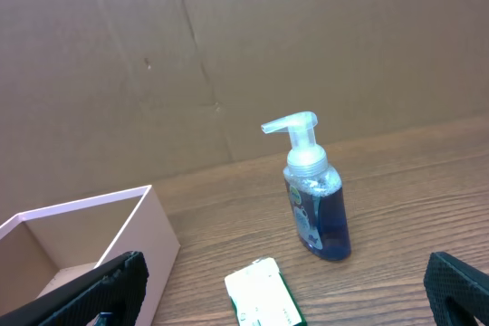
Query: In the wrist-mounted camera's picture, how far above or below the tool's aim does the green packet at 264,306 appear? Reply in plain English.
Result: Nudge it 6.3 inches down.
Query: Give me the side offset to the pump bottle at 311,176, measured from the fingertips. Reply in plain English.
Result: For the pump bottle at 311,176: 1.2 inches right.
Query: L/R offset to the green packet at 264,306 from the tips? Reply in plain English.
Result: 0.6 inches left or so.
